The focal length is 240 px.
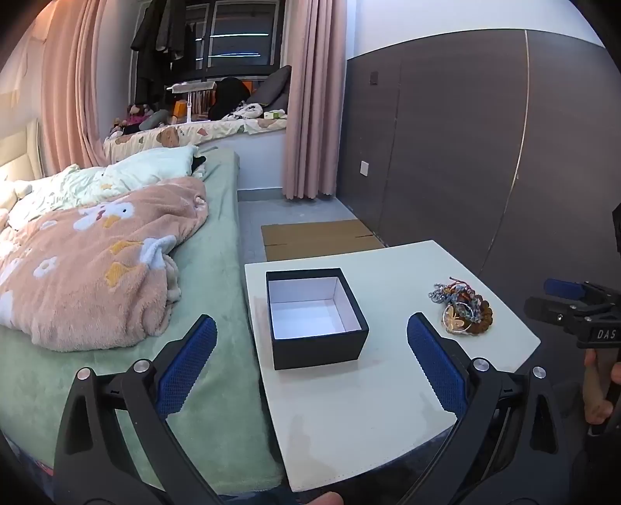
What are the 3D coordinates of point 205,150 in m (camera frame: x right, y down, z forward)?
(-0.720, -0.677, 1.429)

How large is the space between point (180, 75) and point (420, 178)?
265.1 centimetres

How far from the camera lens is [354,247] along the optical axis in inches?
54.26

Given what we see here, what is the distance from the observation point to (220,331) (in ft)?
0.98

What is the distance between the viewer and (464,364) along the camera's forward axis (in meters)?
0.06

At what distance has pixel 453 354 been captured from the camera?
0.07 meters

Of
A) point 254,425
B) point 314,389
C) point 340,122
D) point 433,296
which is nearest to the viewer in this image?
point 254,425

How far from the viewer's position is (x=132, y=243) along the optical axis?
12.82 inches

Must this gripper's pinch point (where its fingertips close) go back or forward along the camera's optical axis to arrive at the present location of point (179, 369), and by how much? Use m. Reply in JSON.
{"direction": "back", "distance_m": 0.061}

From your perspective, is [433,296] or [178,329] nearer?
[178,329]

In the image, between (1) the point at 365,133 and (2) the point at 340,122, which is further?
(2) the point at 340,122

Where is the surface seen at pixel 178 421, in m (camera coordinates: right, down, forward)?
(-0.143, 0.186, 0.178)

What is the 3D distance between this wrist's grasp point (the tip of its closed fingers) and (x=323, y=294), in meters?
0.23

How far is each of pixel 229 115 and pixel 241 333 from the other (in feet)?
6.12

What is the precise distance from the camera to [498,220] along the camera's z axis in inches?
25.33

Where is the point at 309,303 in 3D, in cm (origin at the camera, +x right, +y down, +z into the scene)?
(-0.3, 8.1, 35.6)

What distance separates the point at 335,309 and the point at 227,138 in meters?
1.67

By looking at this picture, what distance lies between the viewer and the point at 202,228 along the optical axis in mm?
549

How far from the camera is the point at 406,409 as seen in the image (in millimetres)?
212

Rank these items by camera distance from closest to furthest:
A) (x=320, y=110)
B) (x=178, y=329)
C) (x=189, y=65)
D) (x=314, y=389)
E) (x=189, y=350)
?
(x=189, y=350) < (x=314, y=389) < (x=178, y=329) < (x=320, y=110) < (x=189, y=65)

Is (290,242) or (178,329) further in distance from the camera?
(290,242)

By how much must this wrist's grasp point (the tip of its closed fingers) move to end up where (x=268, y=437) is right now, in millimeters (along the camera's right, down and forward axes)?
(-44, 164, 62)

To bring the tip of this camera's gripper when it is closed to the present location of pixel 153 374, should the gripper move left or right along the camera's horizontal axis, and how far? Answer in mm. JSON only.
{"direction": "left", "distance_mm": 52}

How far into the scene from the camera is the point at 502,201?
615mm

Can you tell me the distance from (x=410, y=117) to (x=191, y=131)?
1.47 metres

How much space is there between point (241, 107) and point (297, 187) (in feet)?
3.00

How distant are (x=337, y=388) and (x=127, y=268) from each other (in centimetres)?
33.5
